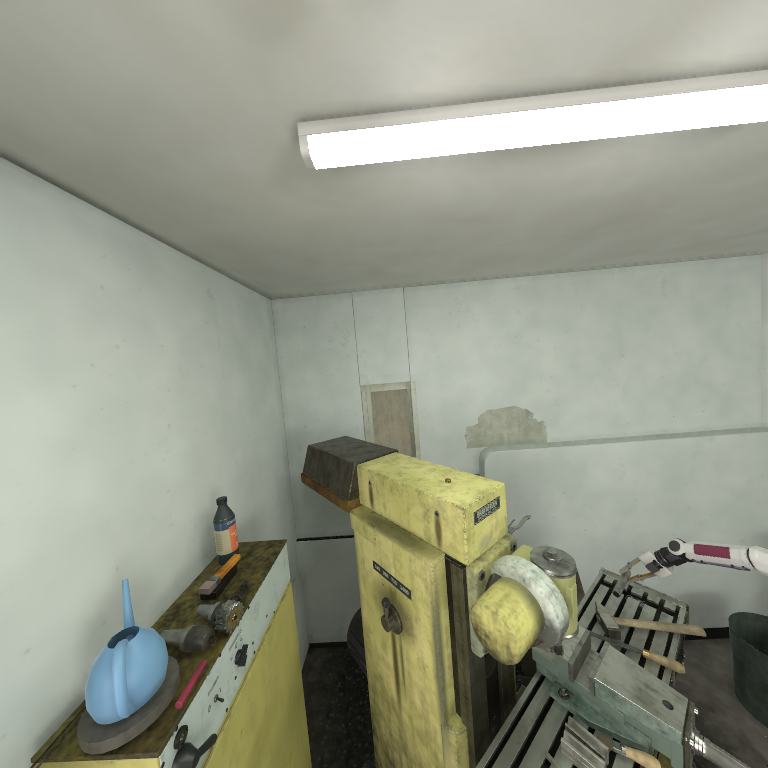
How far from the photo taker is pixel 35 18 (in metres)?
0.43

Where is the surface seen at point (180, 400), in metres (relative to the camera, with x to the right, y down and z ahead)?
(-0.826, 0.067, 1.172)

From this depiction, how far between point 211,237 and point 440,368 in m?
1.57

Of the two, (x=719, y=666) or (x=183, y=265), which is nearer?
(x=183, y=265)

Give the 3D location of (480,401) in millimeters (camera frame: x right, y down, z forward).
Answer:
(725, 131, 2170)

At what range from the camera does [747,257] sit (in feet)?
6.72

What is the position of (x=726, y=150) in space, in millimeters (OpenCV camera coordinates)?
(1038, -708, 875)

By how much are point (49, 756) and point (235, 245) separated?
1519 millimetres

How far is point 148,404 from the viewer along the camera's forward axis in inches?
40.09

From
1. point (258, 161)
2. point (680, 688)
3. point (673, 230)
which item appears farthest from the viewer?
point (680, 688)

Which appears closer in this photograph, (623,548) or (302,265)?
(302,265)

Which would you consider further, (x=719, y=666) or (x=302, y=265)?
(x=719, y=666)

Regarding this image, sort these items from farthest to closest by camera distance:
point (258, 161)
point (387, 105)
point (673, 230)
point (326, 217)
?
point (673, 230), point (326, 217), point (258, 161), point (387, 105)

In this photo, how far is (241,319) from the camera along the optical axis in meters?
1.71

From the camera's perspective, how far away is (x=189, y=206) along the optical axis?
0.93 m

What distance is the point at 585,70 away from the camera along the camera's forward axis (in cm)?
58.6

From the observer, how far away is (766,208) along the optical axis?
4.288 feet

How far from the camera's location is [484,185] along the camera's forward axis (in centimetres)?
95.0

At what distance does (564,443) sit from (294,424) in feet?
6.63

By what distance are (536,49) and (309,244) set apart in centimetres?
96.6

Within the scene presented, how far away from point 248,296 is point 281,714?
2.03 meters

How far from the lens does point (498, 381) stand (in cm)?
215.6

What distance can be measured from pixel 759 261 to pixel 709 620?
260.8 centimetres
